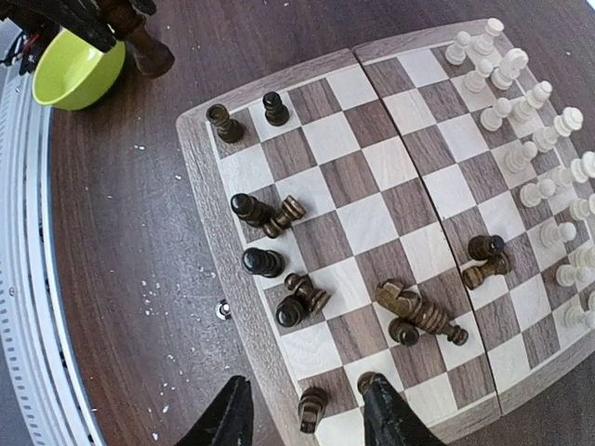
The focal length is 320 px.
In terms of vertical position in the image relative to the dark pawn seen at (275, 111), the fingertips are further down.
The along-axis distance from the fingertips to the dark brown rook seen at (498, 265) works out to 7.7 cm.
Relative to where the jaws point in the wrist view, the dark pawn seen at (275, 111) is 7.3 cm up.
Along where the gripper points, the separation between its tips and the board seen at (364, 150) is 13.7 cm.
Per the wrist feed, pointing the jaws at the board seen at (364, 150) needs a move up.
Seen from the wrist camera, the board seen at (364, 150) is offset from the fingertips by 3.8 cm right.
